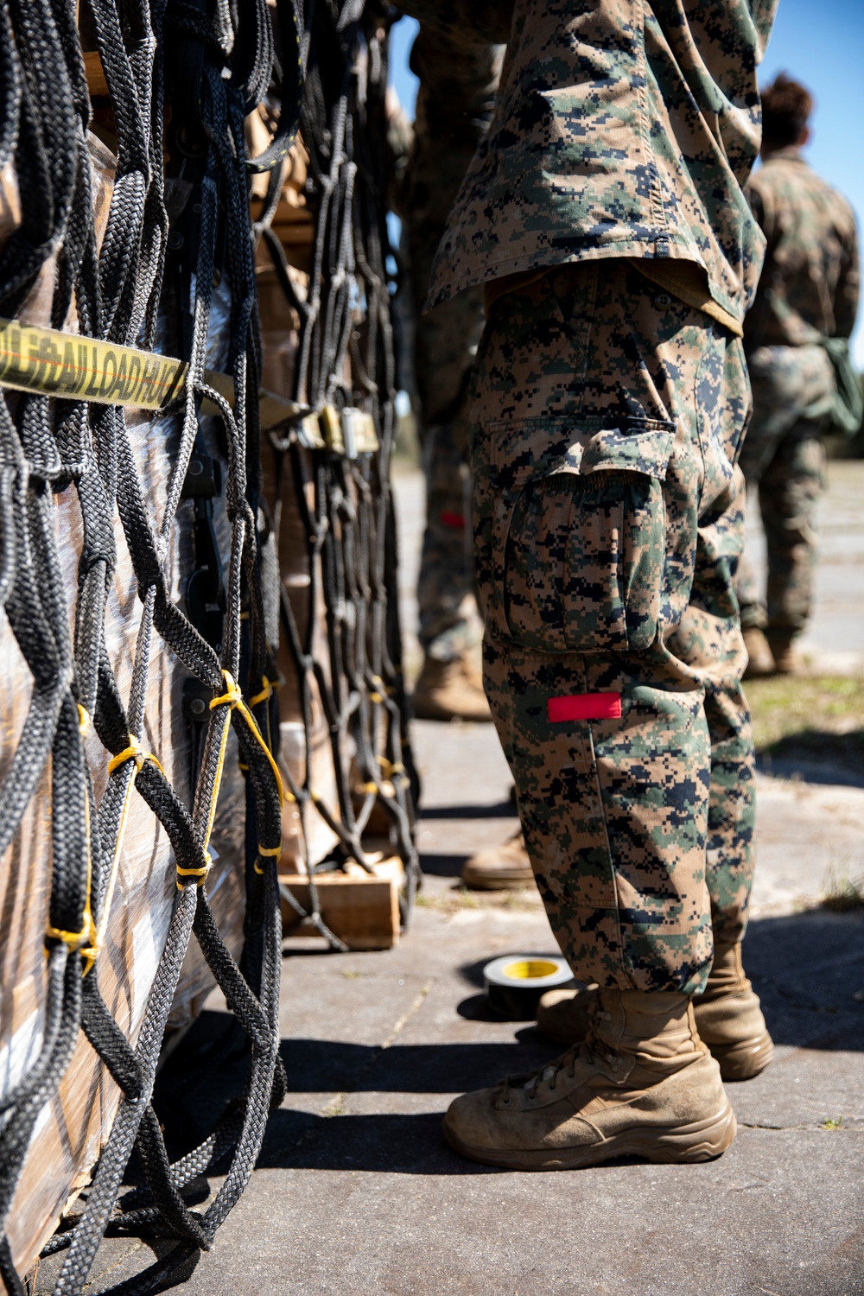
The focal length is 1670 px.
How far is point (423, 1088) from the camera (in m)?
1.933
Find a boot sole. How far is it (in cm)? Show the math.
Location: (613, 1148)
Opposite edges: (454, 1151), (734, 1133)
Size in pixels = √((734 - 454)² + (1151 - 1133)²) = 281 px
Physical size ≈ 29.5 cm
Distance from the camera = focal length · physical size / size in pixels = 1670 · 29.5 / 281 = 175.3 cm
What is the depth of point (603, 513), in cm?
168.2
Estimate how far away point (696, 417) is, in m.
1.757
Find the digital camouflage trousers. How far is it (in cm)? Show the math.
Location: (615, 612)
Opposite edges: (589, 264), (646, 985)
Size in pixels = √((646 - 589)² + (985 - 264)²) = 723 px
Physical size ≈ 75.1 cm
Distance from the camera = focal length · physical size / size in pixels = 1670 · 75.1 / 723 = 173.5 cm
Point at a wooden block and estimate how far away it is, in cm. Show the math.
Location: (352, 905)
Opposite edges: (282, 905), (398, 905)
Size in pixels = 398 - 282 = 116 px
Physical size ≈ 16.2 cm
Distance from the camera = focal length · physical size / size in pixels = 1670 · 16.2 / 116 = 233.2 cm
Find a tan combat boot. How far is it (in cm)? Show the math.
Location: (605, 1096)
Opposite edges: (447, 1140), (716, 1065)
Size in pixels = √((716 - 447)² + (1140 - 1065)²) = 279 px
Physical size ≈ 29.7 cm
Distance from the camera = focal length · physical size / size in pixels = 1670 · 29.7 / 279 = 177.8 cm
